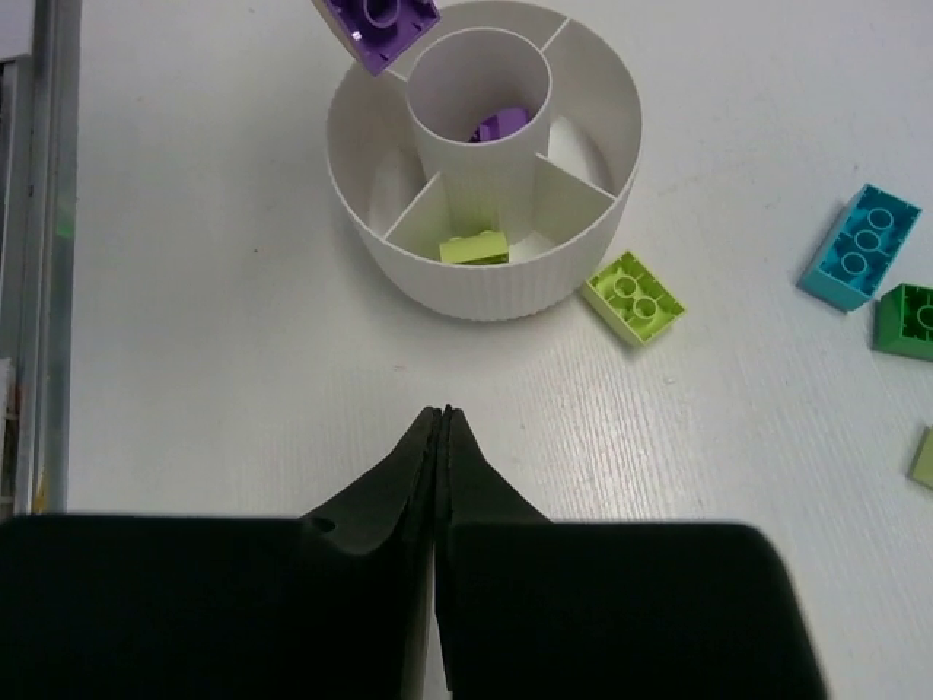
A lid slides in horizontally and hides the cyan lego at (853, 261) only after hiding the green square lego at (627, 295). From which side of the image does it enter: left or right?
left
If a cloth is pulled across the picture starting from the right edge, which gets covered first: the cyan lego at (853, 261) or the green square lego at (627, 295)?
the cyan lego
